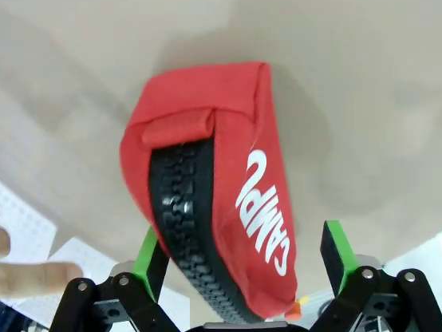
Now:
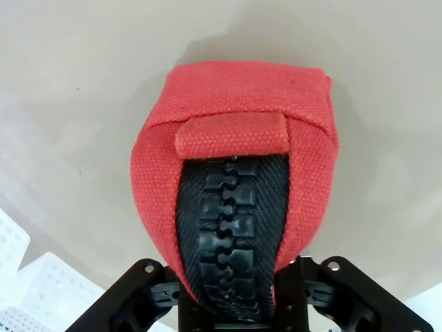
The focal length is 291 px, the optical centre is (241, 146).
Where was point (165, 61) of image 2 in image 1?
[141, 81]
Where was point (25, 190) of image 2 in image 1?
[49, 188]
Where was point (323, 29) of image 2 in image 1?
[253, 42]
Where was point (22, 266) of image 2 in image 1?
[52, 252]
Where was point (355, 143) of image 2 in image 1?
[299, 125]
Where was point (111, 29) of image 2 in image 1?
[98, 63]
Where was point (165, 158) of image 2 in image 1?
[135, 157]
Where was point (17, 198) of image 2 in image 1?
[42, 195]
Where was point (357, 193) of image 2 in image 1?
[312, 165]
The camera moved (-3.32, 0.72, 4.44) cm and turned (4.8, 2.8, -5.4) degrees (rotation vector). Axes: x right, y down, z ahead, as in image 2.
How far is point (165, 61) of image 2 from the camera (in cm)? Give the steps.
In image 1: (141, 81)
Lens distortion: too large to triangulate
Depth ≈ 13.2 cm
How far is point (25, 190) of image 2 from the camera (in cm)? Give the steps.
In image 1: (49, 188)
Lens distortion: too large to triangulate
Depth ≈ 18.6 cm
